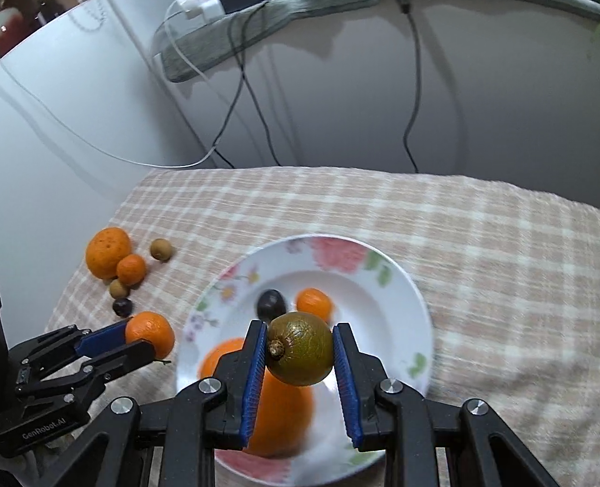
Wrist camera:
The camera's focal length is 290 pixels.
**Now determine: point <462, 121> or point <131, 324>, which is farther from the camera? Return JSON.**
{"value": "point <462, 121>"}

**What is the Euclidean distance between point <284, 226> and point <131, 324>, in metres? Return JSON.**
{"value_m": 0.173}

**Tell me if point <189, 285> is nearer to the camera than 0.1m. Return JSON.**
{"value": false}

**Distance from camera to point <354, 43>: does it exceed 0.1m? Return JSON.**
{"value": true}

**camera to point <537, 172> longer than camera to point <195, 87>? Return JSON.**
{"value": false}

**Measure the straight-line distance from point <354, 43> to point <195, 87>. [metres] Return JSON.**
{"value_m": 0.325}

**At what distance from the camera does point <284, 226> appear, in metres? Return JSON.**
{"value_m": 0.293}

